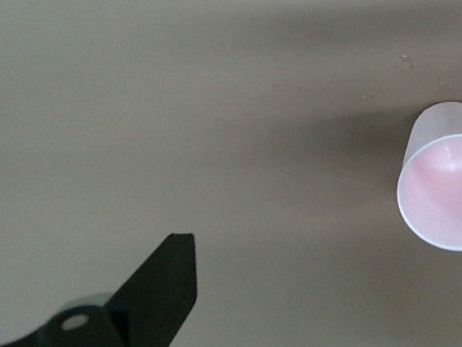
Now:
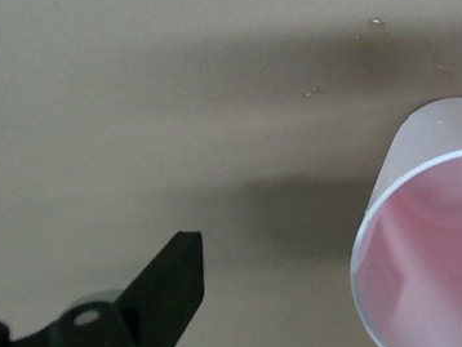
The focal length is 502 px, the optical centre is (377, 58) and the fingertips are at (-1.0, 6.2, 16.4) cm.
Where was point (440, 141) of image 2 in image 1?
[442, 128]
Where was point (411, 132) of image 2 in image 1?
[424, 122]
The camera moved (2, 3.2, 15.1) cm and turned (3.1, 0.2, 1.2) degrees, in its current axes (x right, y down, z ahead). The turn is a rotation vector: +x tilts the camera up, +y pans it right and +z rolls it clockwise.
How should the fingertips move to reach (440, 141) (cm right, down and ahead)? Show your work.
In image 1: (442, 128)
Lens distortion: small, but the shift is too small to rely on once the turn is undone
Depth: about 14.7 cm
Right of the camera = (x - centre x) * depth / focal length = (440 - 377) * 14.7 / 502 = 1.8 cm
Down from the camera = (y - centre y) * depth / focal length = (141 - 58) * 14.7 / 502 = 2.4 cm
From the fingertips = (right, down, depth) - fingertips = (1.8, 2.4, 14.7) - (-1.0, 6.2, 16.4) = (2.8, -3.8, -1.7) cm
Between the fingers? no
